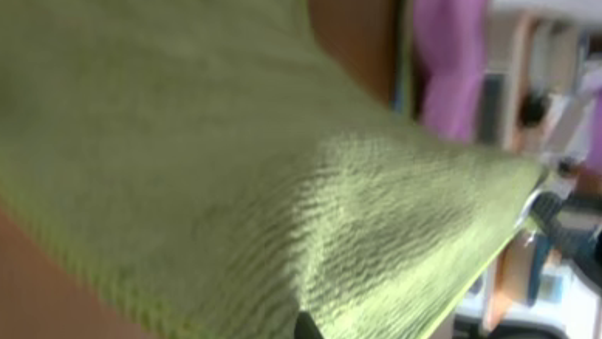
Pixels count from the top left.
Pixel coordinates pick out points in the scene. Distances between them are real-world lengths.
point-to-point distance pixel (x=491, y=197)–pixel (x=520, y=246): 50 inches.
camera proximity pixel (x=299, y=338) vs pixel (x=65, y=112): Pixel (x=299, y=338).
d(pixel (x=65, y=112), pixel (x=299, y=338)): 7 inches.
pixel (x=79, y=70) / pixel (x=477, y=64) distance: 24 inches.
